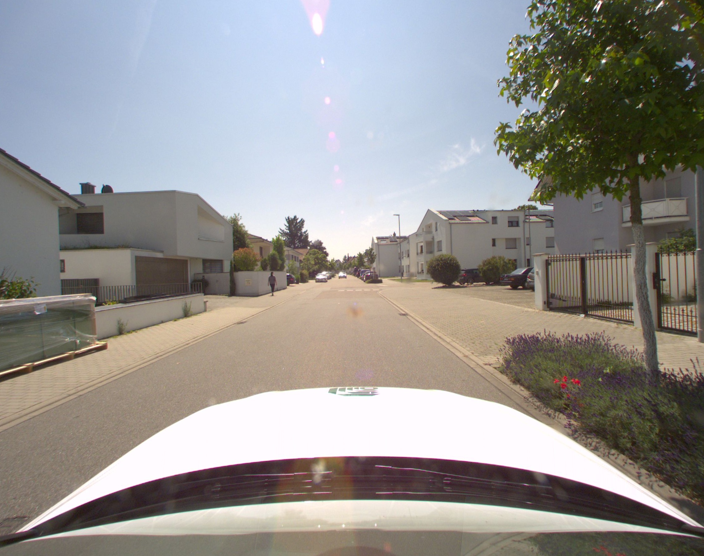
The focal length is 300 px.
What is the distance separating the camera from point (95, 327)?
21.9 feet

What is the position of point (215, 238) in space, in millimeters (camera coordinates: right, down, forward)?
(-11433, -3215, 25252)

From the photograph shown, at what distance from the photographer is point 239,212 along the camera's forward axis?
3018cm

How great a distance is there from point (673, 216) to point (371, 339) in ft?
62.7

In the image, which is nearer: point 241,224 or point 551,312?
point 551,312

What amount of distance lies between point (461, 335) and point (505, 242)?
3917cm

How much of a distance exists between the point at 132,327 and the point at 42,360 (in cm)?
357

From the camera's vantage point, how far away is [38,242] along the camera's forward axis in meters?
9.99

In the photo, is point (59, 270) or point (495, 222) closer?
point (59, 270)

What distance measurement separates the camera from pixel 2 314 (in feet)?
15.8

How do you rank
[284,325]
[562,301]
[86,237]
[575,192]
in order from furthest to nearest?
[86,237], [562,301], [284,325], [575,192]

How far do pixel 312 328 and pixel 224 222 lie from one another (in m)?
21.5

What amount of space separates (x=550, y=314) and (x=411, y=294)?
1012 cm

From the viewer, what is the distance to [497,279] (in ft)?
79.3

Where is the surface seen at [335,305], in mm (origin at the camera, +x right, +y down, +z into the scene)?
(-782, 1241, 13936)

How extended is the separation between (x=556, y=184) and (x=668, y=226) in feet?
64.9

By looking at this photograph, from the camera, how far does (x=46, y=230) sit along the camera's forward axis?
10300 mm

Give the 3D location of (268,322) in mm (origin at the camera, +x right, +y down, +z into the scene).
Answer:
(-2773, 1441, 10091)

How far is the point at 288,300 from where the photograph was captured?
59.6 feet

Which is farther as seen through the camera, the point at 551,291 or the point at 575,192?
the point at 551,291

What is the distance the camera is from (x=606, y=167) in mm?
3605

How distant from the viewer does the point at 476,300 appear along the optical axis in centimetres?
1389

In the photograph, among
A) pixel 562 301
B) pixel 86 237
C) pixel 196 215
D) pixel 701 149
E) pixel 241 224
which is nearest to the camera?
pixel 701 149
